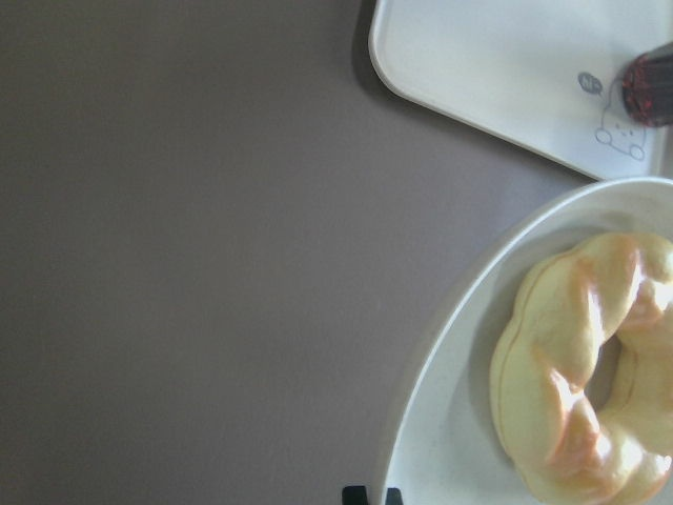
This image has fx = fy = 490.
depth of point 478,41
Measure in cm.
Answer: Roughly 34.9 cm.
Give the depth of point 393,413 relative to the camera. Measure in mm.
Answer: Roughly 145 mm.
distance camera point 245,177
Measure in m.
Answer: Roughly 0.293 m.
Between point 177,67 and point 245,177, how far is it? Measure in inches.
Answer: Roughly 2.9 in.
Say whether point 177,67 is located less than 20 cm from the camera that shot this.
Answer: No.
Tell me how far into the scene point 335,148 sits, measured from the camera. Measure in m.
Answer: Roughly 0.313 m.
